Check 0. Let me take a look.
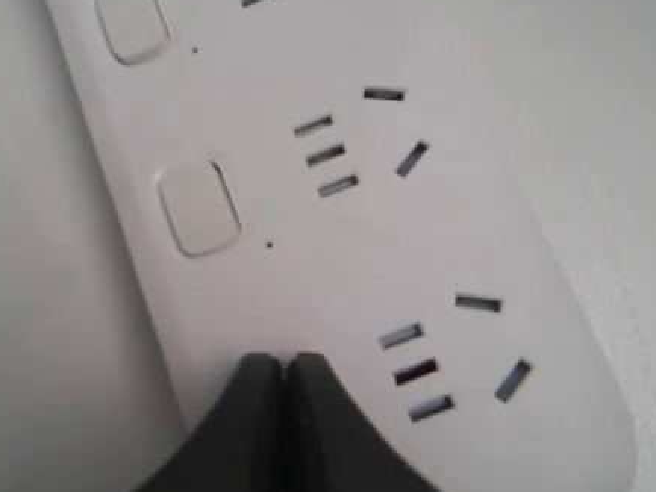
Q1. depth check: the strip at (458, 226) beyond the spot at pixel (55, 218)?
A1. no

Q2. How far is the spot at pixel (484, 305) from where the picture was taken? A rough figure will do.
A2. about 13 centimeters

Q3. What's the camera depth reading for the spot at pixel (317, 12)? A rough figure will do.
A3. about 15 centimeters

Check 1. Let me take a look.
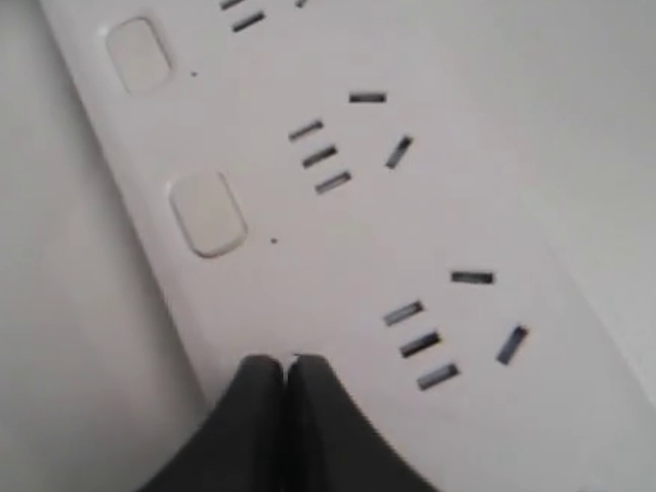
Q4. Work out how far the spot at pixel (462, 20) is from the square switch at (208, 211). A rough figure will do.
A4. about 8 centimeters

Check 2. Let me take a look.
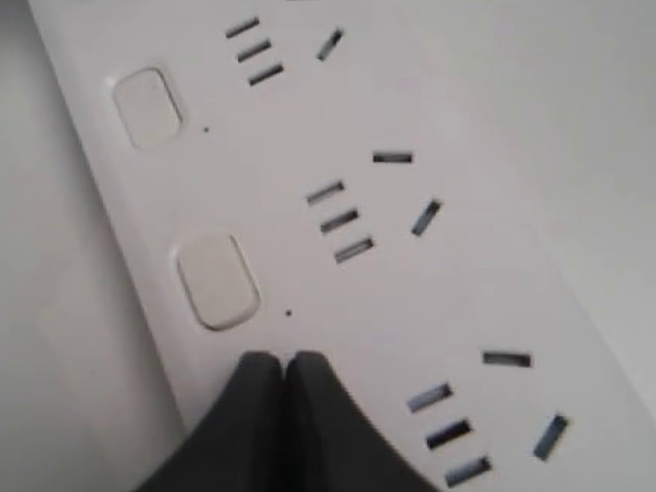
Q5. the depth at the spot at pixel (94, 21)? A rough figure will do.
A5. about 15 centimeters

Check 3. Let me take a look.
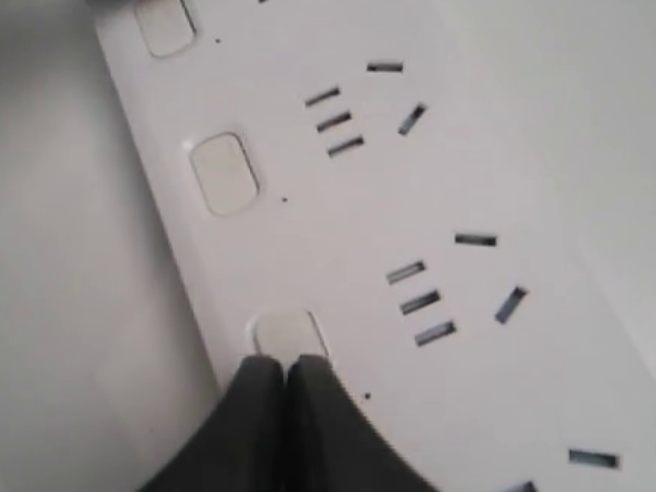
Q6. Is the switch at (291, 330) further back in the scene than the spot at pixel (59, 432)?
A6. no

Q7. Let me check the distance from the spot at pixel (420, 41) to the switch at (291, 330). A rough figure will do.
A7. about 7 centimeters

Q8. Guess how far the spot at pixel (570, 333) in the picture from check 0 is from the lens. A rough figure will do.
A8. about 13 centimeters

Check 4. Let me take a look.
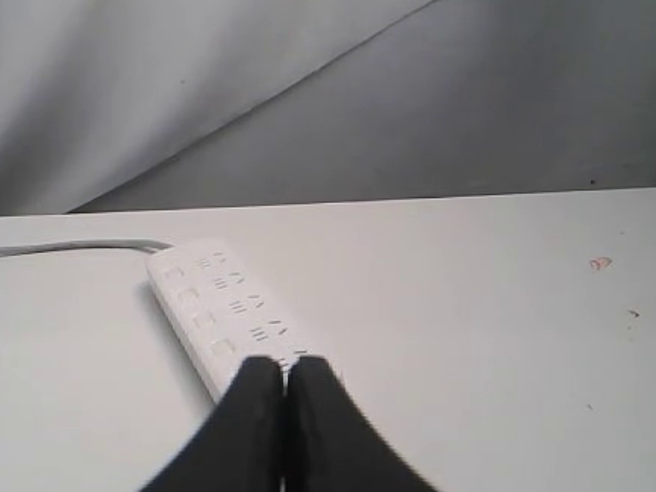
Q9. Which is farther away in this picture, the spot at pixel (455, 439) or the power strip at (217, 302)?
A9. the power strip at (217, 302)

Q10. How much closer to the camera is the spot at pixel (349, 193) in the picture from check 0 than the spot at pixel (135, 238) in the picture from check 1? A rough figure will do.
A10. 4 centimeters

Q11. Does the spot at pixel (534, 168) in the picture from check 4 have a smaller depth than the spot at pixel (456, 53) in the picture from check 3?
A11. no

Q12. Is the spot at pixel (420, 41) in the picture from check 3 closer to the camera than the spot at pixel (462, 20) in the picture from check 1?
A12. yes

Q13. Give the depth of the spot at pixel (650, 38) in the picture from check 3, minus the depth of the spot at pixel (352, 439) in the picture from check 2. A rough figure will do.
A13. 9 centimeters

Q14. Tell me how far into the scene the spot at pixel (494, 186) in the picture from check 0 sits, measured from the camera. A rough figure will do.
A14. about 14 centimeters

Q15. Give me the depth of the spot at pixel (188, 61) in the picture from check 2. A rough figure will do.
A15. about 15 centimeters

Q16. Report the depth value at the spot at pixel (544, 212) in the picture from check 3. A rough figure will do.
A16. about 14 centimeters

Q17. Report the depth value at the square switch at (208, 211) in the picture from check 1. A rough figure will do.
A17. about 15 centimeters

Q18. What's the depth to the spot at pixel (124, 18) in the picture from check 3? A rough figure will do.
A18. about 17 centimeters

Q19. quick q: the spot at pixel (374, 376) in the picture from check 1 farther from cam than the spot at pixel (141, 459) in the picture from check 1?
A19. no

